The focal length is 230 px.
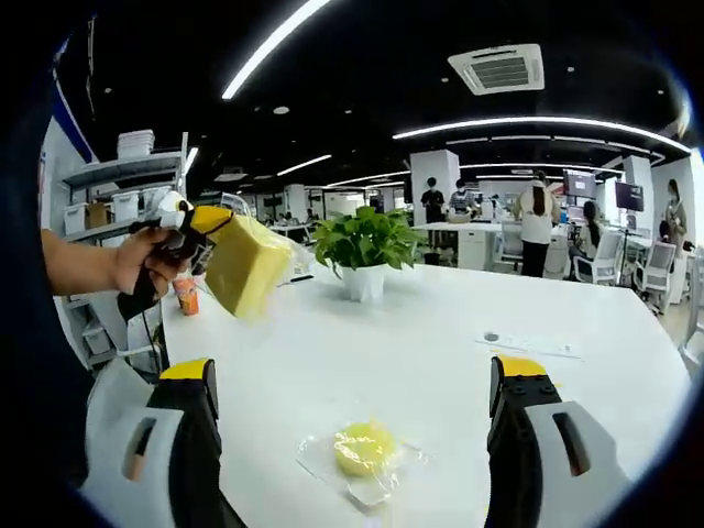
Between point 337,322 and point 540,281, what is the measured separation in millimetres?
860

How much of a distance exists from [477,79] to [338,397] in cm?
277.1

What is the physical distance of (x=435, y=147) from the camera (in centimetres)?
505.6

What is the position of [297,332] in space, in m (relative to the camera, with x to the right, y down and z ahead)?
(-0.155, 0.200, 0.600)

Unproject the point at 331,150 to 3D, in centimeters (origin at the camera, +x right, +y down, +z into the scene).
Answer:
(-51.3, -251.0, 487.8)

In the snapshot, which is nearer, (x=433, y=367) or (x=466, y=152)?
(x=433, y=367)

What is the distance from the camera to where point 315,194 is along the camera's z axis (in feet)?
18.135

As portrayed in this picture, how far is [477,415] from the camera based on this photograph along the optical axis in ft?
0.878

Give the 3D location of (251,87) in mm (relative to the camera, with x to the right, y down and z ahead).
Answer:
(-1270, -2132, 2066)

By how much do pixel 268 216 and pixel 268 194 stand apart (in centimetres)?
59.3

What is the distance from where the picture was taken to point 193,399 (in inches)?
2.37

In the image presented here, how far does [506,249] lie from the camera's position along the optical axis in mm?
2680

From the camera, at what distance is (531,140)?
3.534 metres

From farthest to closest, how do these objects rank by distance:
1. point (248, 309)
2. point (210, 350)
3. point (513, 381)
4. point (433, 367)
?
1. point (210, 350)
2. point (433, 367)
3. point (248, 309)
4. point (513, 381)

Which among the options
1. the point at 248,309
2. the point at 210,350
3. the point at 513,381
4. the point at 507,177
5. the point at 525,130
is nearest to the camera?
the point at 513,381

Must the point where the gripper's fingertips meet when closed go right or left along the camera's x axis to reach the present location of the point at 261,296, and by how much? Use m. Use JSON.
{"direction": "left", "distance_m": 0.096}

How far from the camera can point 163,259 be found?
23.0 centimetres

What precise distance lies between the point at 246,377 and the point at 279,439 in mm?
186

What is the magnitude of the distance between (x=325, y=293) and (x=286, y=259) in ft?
2.309

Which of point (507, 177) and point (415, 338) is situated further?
point (507, 177)

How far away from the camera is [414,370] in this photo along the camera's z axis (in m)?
0.416

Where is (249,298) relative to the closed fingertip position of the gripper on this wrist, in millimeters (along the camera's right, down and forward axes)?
(-104, -21, 62)

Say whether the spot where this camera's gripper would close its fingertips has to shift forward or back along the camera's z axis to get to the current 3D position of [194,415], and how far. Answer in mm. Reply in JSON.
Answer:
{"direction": "back", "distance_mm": 74}

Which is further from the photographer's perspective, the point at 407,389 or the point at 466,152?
the point at 466,152

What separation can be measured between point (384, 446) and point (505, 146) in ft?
21.117

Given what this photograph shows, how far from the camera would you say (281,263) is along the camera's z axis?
0.667 ft

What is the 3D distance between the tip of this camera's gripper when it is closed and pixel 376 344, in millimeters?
424
